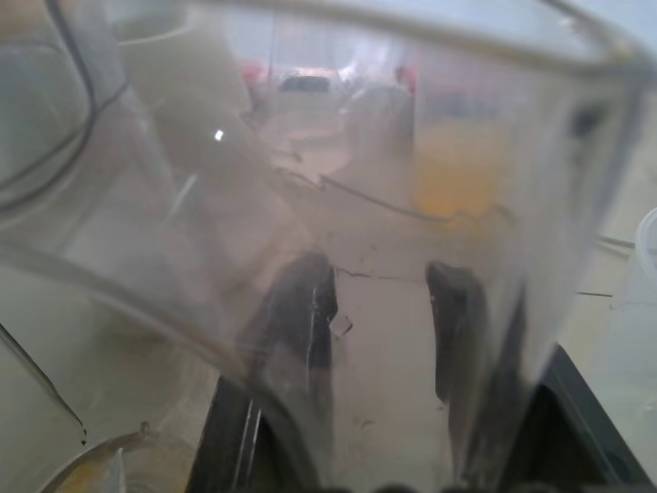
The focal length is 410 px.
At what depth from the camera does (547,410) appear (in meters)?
0.064

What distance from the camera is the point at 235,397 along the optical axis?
0.210 feet

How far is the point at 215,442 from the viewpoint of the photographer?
59mm

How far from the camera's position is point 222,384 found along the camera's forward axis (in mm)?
66

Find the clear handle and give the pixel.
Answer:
[390,340]

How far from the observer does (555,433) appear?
62mm
